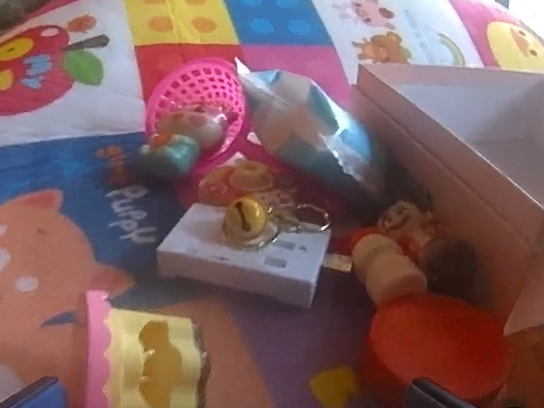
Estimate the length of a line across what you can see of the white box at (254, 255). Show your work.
True size ≈ 7.5 cm
Edges: (167, 235), (319, 270)
Size in pixels = √((319 - 167)² + (270 - 235)²) = 156 px
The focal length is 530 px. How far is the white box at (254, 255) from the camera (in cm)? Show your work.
Distance = focal length × true size / size in pixels = 530 × 7.5 / 156 = 25.5 cm
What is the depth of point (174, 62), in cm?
43.3
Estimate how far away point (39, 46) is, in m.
0.419
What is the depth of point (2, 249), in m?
0.275
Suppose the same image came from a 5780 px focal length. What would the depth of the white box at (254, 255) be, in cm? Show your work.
Distance = focal length × true size / size in pixels = 5780 × 7.5 / 156 = 277.9 cm
